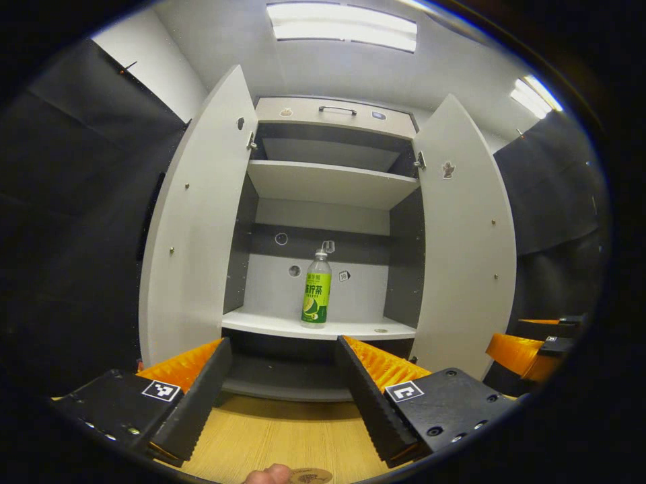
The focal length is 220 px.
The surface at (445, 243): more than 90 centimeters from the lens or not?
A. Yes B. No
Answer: B. No
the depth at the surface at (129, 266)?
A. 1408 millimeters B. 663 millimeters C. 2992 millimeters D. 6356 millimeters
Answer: B. 663 millimeters
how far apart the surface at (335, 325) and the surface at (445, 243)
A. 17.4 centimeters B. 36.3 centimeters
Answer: B. 36.3 centimeters
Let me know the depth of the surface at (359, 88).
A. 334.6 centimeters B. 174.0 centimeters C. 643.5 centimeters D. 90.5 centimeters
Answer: B. 174.0 centimeters
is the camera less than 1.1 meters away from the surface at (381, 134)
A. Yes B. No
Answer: A. Yes
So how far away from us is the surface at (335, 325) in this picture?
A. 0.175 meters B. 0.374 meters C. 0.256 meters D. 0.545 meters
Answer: D. 0.545 meters
